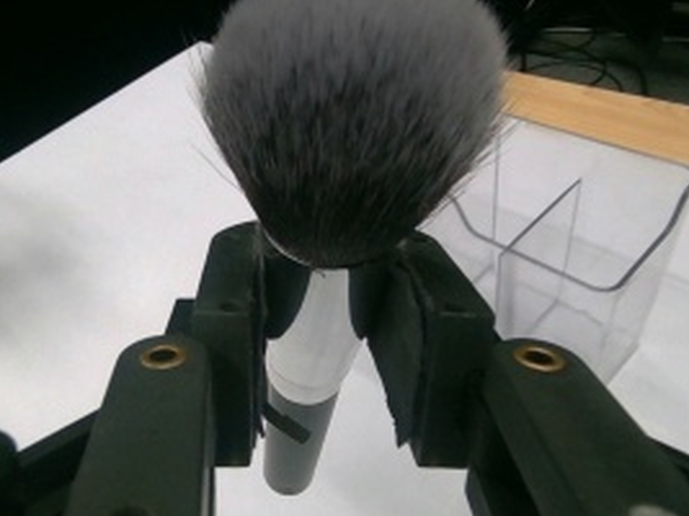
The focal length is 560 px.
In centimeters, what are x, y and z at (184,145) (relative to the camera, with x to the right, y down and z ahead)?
(-14.2, -10.0, 48.4)

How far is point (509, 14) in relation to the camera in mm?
1773

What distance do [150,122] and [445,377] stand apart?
51.0 centimetres

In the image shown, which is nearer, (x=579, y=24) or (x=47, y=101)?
(x=47, y=101)

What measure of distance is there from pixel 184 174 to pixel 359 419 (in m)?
0.27

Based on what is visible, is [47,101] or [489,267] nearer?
[489,267]

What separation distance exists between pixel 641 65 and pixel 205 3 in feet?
4.03

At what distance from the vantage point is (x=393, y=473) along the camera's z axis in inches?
10.13

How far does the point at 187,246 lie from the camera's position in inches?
15.28

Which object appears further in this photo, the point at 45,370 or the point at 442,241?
the point at 45,370

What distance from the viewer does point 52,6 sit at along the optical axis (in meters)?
1.04

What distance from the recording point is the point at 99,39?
114.4 cm

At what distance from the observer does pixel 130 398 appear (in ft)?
0.20

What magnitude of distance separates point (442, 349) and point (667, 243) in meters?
0.18

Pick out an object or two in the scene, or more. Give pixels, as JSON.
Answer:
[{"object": "makeup brush", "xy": [347, 114]}]

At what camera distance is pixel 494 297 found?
9.89 inches

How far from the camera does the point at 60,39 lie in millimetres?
1074

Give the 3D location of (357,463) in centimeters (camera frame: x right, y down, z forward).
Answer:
(0.5, 9.5, 26.3)
